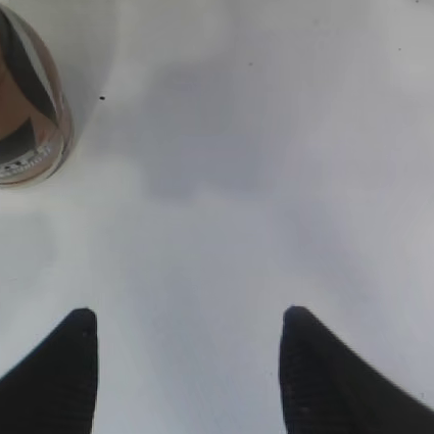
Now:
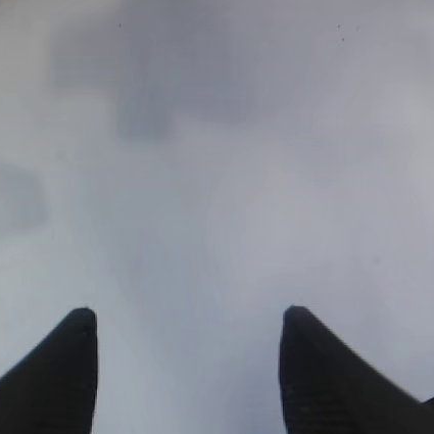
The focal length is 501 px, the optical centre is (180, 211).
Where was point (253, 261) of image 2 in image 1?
hidden
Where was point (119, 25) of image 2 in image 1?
[170, 181]
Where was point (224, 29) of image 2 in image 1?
[260, 181]
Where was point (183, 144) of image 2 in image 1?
[227, 283]
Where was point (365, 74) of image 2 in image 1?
[393, 214]
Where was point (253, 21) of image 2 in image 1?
[286, 173]
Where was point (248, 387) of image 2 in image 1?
out of view
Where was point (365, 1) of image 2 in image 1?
[386, 151]
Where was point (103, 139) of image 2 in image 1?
[155, 280]
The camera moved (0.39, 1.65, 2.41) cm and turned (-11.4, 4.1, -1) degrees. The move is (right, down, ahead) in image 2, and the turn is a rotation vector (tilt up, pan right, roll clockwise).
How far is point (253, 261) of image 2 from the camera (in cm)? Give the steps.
Same point in image 1: hidden, so can't triangulate
Depth ≈ 24.5 cm
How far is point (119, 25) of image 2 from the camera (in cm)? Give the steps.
Same point in image 1: (170, 181)
Lens distortion: small
Corrected for the turn = (170, 181) rotated by (11.4, -4.1, 1) degrees = (134, 78)
Disparity in y = 78 - 25 = 53 px
Pixels from centre = 78 - 211 = -133 px
Depth = (focal length * move down - pixels from centre * move ahead) / disparity = (501 * 1.65 - (-133) * 2.41) / 53 = (826.65 - (-320.53)) / 53 = 1147.18 / 53 = 21.6 cm
